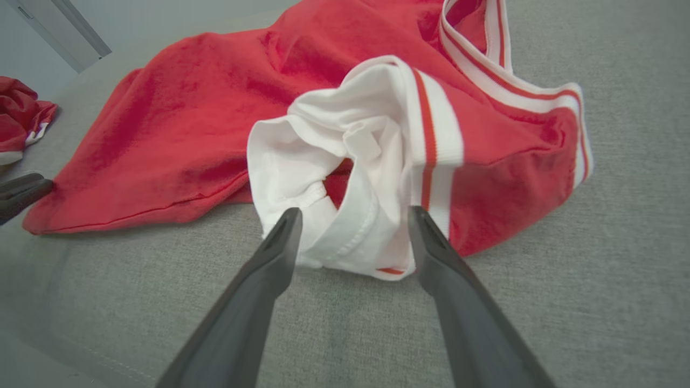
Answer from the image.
point (484, 95) distance from point (312, 292) (cm): 14.6
point (312, 292) camera depth (cm): 14.2
farther from camera (point (93, 276) vs point (484, 95)): point (93, 276)
less depth (point (143, 332) vs point (158, 124)): point (143, 332)
depth to point (177, 80) (cm): 20.5
estimated depth of point (66, 47) (cm): 87.2
